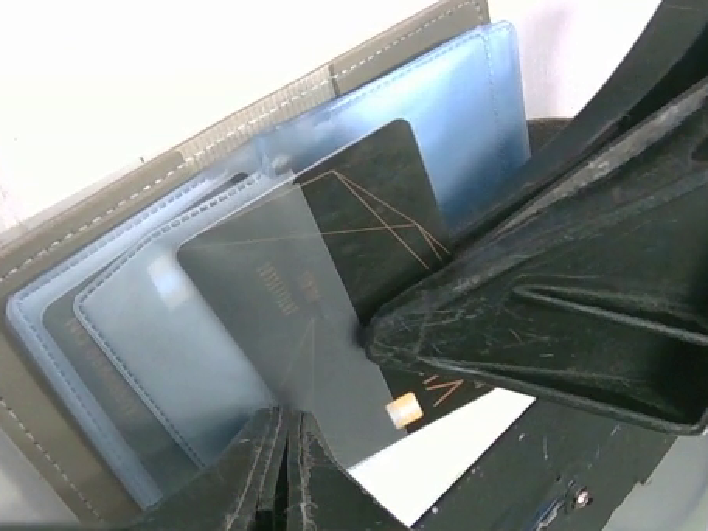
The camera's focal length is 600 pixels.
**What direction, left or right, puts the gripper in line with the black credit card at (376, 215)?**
right

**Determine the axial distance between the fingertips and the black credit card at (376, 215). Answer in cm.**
2.7

